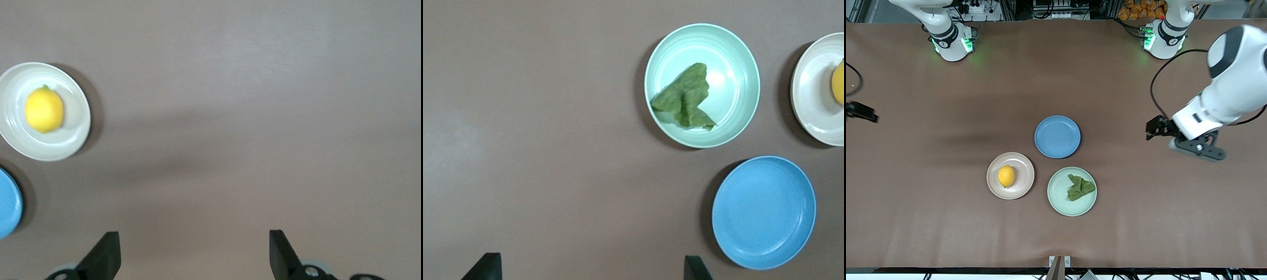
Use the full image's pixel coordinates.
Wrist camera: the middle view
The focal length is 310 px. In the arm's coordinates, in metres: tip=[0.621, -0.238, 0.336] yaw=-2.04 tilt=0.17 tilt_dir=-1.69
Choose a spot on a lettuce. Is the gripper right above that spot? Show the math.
Lettuce: at (684, 100)
Spot straight below the gripper: (573, 187)
Offset right in the image ~ 0.180 m
Offset up in the image ~ 0.135 m
Image right, in the arm's axes = (cos(yaw), sin(yaw)) = (cos(-2.04), sin(-2.04)) = (-0.452, -0.892)
Image up, in the arm's axes = (-sin(yaw), cos(yaw)) = (0.892, -0.452)
Move = offset right * image right + offset up * image up = 0.180 * (-0.452, -0.892) + 0.135 * (0.892, -0.452) = (0.039, -0.222) m
Target = tip + move = (0.621, -0.238) + (0.039, -0.222) = (0.660, -0.460) m
Distance to move = sqrt(0.039**2 + (-0.222)**2) = 0.225 m
Lined up (within 0.02 m)? 0.225 >= 0.02, so no
